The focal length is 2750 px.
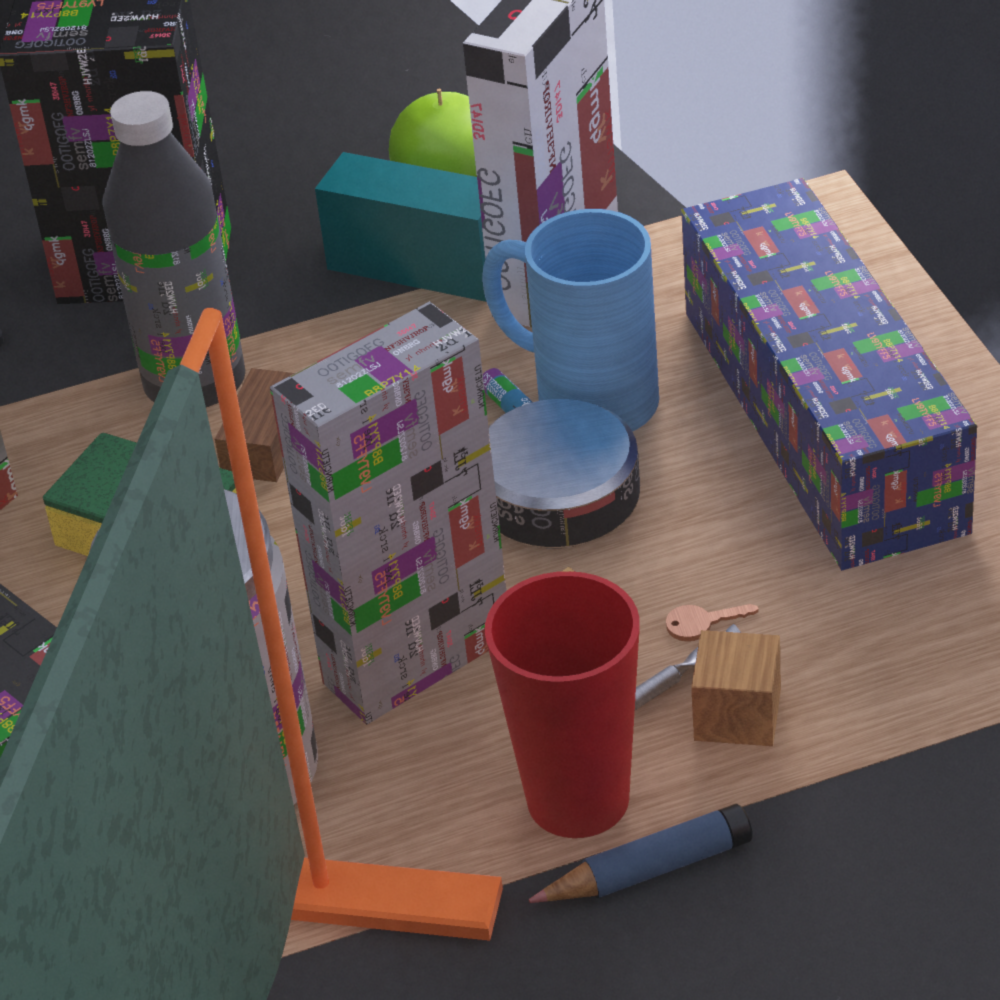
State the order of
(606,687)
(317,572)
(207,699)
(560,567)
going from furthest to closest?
1. (560,567)
2. (317,572)
3. (606,687)
4. (207,699)

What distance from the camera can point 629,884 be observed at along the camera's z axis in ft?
4.048

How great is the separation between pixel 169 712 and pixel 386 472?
11.15 inches

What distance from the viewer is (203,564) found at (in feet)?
3.311

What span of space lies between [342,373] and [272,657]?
0.150m

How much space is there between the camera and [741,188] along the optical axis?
6.548 ft

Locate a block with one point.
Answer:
[403,225]

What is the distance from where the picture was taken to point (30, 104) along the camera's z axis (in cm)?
150.1

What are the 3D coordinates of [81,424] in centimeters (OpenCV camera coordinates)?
(-23.0, -4.1, 151.2)

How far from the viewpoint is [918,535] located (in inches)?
54.31

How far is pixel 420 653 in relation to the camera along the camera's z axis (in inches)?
52.15

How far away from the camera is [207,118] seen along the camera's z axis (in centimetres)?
156.9

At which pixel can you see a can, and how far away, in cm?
(563, 472), 139.9 cm

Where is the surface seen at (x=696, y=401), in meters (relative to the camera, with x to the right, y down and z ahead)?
(0.106, -0.053, 1.485)

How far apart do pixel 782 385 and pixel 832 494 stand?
6.8cm

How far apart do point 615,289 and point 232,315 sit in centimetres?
22.6

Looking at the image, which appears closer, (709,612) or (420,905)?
(420,905)

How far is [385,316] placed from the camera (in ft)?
5.122

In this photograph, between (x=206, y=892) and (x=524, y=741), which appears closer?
(x=206, y=892)
